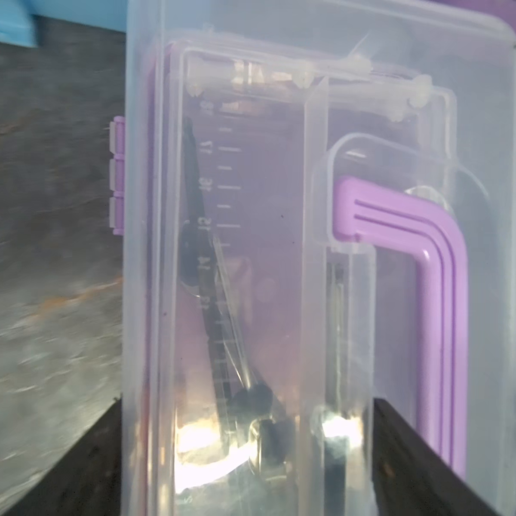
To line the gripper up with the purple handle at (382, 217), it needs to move 41 mm right.
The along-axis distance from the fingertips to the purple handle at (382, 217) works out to 17 mm.
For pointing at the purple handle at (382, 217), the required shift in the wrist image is up.
